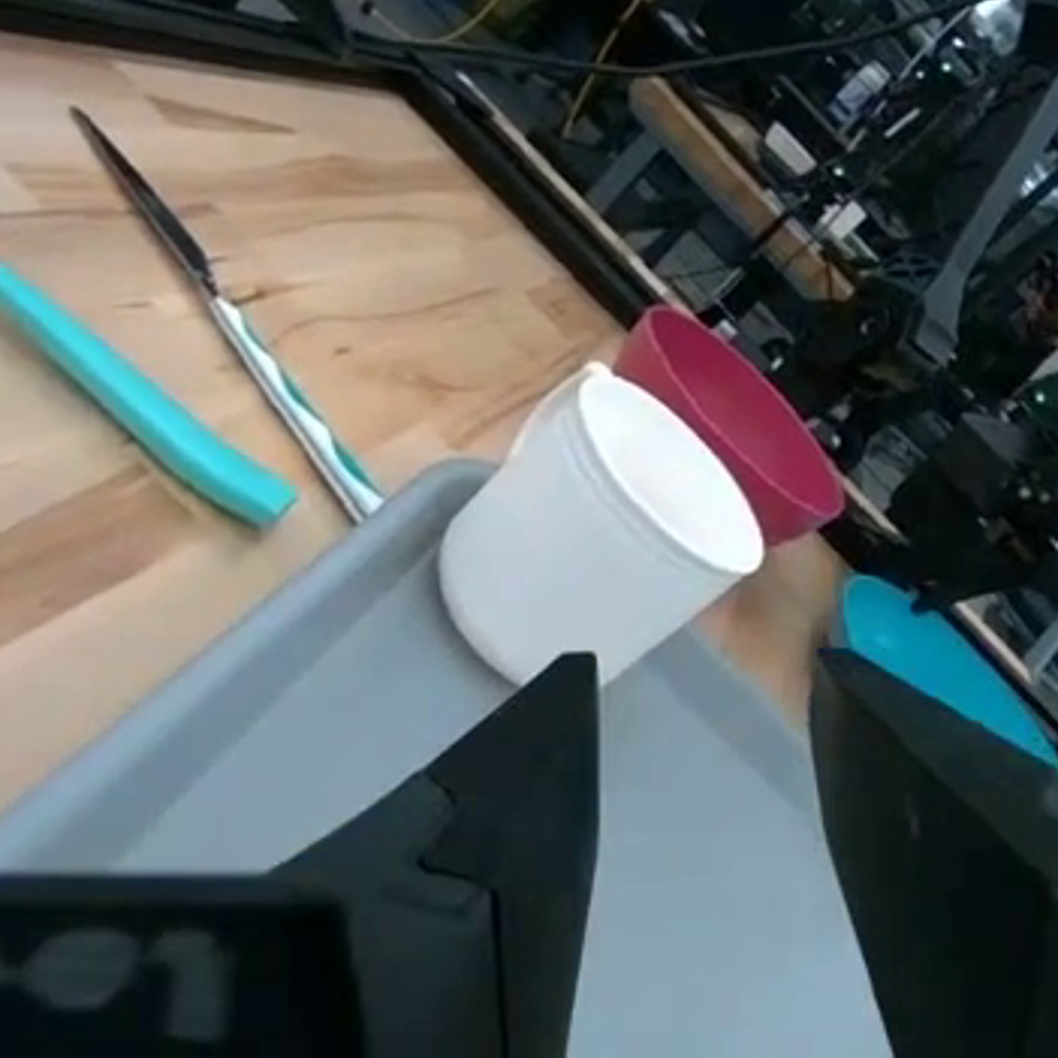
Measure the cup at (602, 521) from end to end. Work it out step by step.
Actual size: about 10.8 cm
Edges: (464, 634), (702, 440)
Size in the image = sqrt((702 - 464)^2 + (634 - 440)^2) = 307 px
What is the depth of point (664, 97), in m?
1.800
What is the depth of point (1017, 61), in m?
0.681
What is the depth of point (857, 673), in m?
0.098
